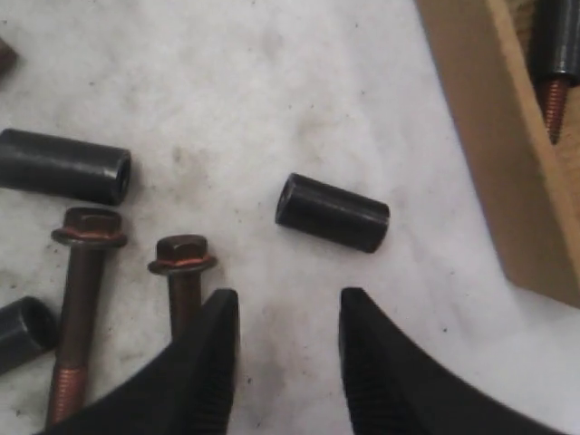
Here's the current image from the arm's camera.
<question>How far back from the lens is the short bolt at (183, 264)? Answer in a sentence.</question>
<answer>The distance between the lens and the short bolt at (183, 264) is 5.1 inches.</answer>
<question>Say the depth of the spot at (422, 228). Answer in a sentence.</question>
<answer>The z-distance from the camera to the spot at (422, 228) is 6.2 inches.</answer>
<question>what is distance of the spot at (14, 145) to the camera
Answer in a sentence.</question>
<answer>The spot at (14, 145) appears at a camera distance of 4.8 inches.</answer>
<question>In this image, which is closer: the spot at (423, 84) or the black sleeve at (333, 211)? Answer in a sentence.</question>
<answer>Of the spot at (423, 84) and the black sleeve at (333, 211), the shallower in depth is the black sleeve at (333, 211).</answer>
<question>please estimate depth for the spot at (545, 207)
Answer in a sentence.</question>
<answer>From the lens, the spot at (545, 207) is about 5.1 inches away.</answer>
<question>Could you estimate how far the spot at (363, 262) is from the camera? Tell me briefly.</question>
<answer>The spot at (363, 262) is at a depth of 6.1 inches.</answer>
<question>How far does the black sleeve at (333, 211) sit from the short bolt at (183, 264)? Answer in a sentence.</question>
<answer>Measured in 3D, the distance from the short bolt at (183, 264) to the black sleeve at (333, 211) is 1.9 inches.</answer>
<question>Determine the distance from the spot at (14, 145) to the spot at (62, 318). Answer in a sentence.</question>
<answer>The actual distance between the spot at (14, 145) and the spot at (62, 318) is close to 2.0 inches.</answer>
